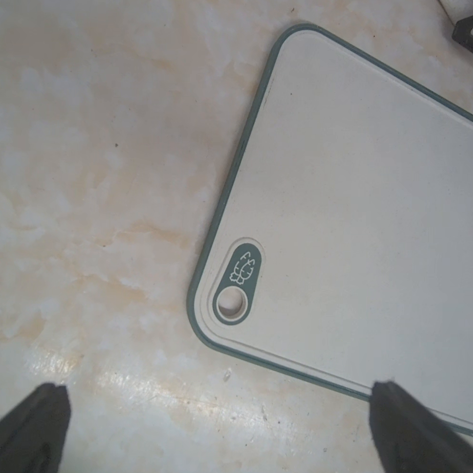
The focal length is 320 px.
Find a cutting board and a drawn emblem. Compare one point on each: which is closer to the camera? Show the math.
Cutting board: at (385, 228), depth ≈ 29.9 cm
Drawn emblem: at (243, 269), depth ≈ 26.7 cm
Comparison: 26.7 < 29.9
Closer to the camera: drawn emblem
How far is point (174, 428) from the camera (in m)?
0.252
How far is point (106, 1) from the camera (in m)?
0.259
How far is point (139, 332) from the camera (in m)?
0.250
